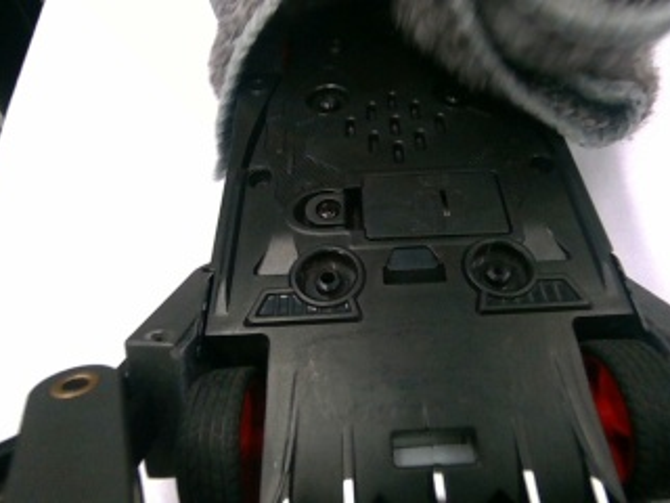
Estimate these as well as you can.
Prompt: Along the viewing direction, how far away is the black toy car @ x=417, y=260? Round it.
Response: The camera is 3 inches from the black toy car @ x=417, y=260.

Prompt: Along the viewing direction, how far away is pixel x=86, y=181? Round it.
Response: The camera is 5 inches from pixel x=86, y=181.

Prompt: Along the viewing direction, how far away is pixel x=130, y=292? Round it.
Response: The camera is 4 inches from pixel x=130, y=292.

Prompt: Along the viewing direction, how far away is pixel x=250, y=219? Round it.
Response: The camera is 3 inches from pixel x=250, y=219.

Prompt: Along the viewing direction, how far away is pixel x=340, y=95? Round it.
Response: The camera is 4 inches from pixel x=340, y=95.

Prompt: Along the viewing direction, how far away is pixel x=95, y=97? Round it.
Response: The camera is 6 inches from pixel x=95, y=97.

